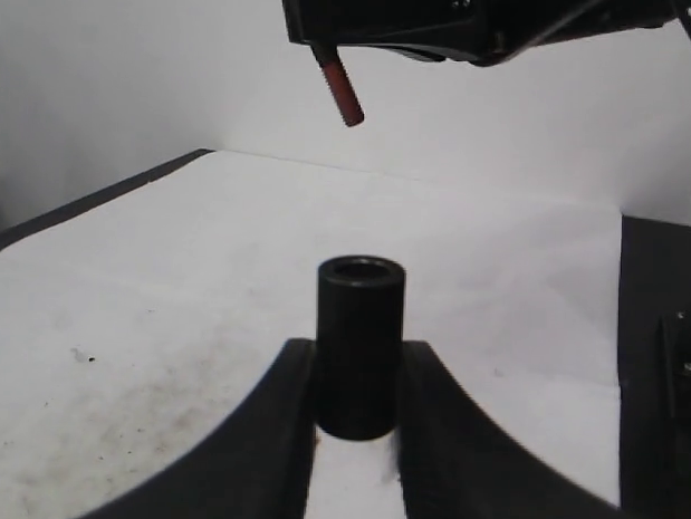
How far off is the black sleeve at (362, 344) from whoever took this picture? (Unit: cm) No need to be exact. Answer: 11cm
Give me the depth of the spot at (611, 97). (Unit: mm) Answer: 591mm
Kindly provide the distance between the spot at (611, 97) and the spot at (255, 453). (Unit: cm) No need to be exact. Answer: 63cm
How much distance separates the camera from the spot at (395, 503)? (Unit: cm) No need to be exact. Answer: 31cm
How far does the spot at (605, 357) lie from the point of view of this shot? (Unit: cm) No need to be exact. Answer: 42cm
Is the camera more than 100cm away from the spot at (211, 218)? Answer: No
